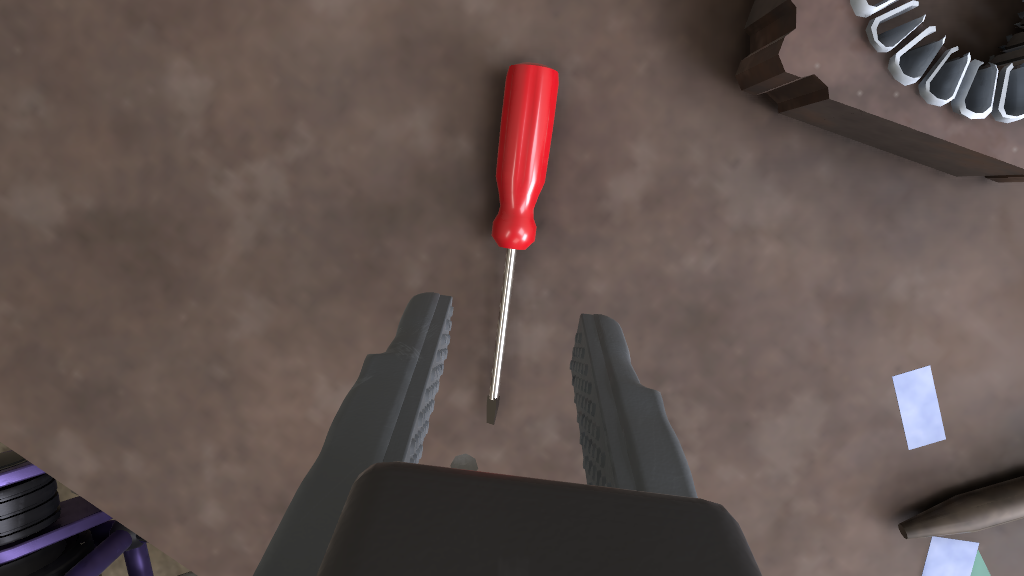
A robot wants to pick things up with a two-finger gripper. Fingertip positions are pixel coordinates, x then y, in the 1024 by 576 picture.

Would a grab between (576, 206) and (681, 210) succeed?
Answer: No

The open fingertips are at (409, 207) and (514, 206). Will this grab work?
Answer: No

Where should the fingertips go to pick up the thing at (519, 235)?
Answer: [[462, 215], [567, 219]]

